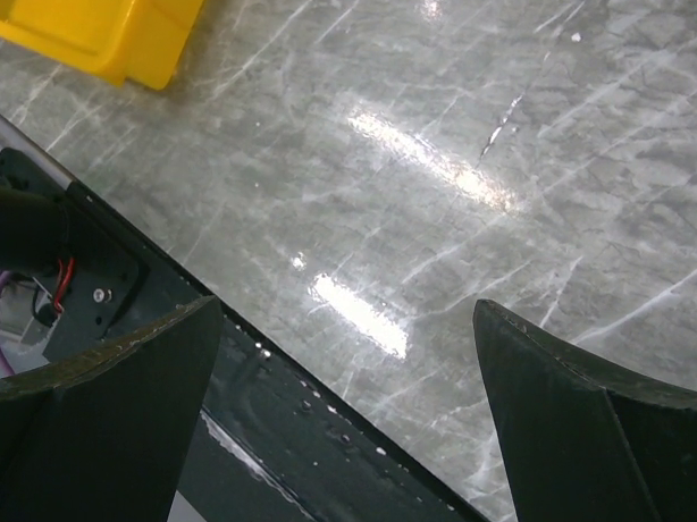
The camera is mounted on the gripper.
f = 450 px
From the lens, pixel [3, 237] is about 30.7 centimetres away.
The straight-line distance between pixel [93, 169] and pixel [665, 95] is 40.7 centimetres.
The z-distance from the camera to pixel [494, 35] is 26.4 centimetres.
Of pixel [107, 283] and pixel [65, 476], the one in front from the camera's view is pixel [65, 476].
